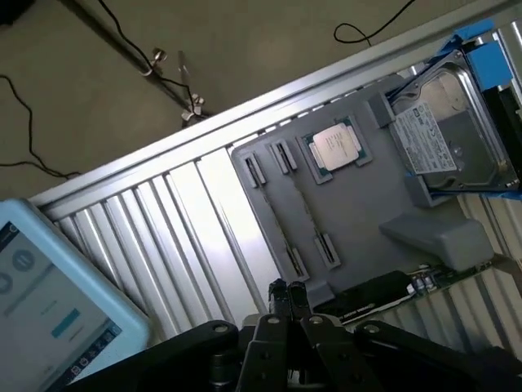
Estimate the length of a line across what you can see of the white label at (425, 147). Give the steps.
Physical size ~ 6.1 cm
Edges: (408, 109), (436, 171)
Apparent size = sqrt((436 - 408)**2 + (171 - 109)**2) = 68 px
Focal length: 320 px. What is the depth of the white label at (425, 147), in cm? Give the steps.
Depth = focal length * physical size / apparent size = 320 * 6.1 / 68 = 28.7 cm
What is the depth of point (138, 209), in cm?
36.6
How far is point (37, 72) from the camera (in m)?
1.23
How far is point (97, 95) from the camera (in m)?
1.23
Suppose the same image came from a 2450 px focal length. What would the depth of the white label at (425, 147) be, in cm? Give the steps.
Depth = focal length * physical size / apparent size = 2450 * 6.1 / 68 = 219.8 cm
